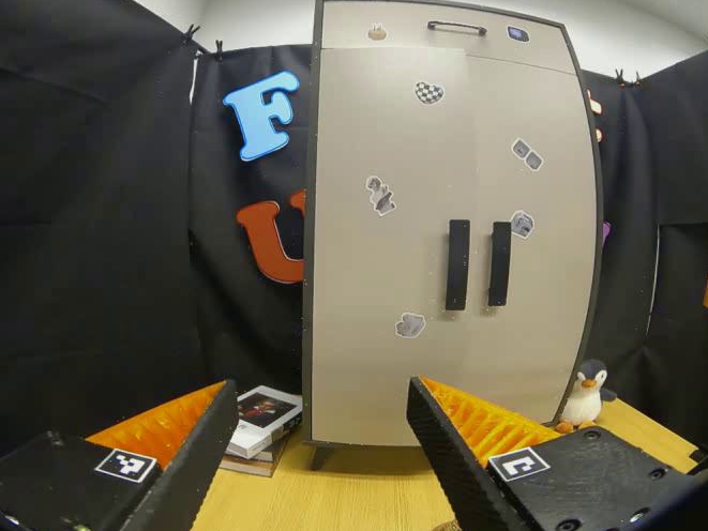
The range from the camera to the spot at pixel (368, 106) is 0.48 metres.
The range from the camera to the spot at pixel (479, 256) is 0.52 metres.
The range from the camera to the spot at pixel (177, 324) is 1.03 metres.
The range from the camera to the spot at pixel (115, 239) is 0.76 metres.
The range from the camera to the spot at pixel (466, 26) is 0.46 metres.
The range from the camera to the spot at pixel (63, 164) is 0.56 metres.
